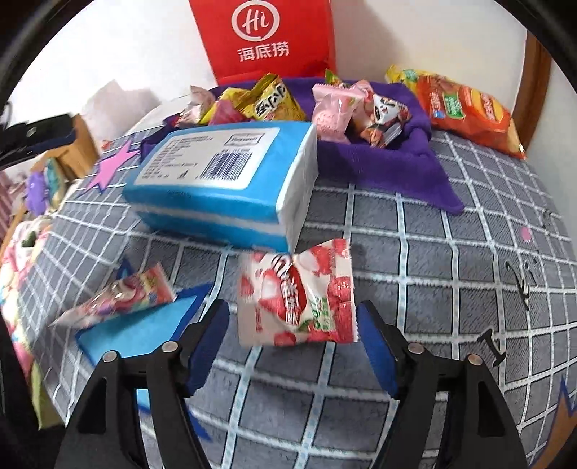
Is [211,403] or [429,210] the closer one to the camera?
[211,403]

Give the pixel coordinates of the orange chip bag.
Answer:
(468, 108)

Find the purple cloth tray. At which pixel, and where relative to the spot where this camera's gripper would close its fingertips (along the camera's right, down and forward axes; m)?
[379, 166], offset (0.069, -0.101, 0.033)

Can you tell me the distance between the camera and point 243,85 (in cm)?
30.6

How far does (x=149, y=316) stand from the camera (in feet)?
0.457

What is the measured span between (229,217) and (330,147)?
3.88 inches

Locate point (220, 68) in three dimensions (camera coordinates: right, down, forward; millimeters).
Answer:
(-137, -335, 304)

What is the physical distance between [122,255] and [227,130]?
0.525 ft

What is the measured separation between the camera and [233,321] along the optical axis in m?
0.133

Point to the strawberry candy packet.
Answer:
[297,294]

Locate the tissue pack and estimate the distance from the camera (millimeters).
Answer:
(224, 177), 123 millimeters

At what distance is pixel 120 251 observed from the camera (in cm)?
17.9

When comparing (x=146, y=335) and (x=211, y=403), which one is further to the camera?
(x=146, y=335)

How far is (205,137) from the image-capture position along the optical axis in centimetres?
15.4

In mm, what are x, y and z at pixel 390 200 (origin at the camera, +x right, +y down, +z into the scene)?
(82, -38, 171)

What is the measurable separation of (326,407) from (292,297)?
6.6cm

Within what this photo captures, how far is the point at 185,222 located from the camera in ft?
0.503

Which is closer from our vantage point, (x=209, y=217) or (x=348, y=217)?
(x=209, y=217)

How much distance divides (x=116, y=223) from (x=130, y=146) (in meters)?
0.242

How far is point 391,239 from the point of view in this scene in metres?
0.152

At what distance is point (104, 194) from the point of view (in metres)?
0.250

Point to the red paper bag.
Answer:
(263, 36)

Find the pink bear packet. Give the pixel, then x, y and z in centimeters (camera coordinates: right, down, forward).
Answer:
[119,299], at (-12.9, 4.0, 12.4)
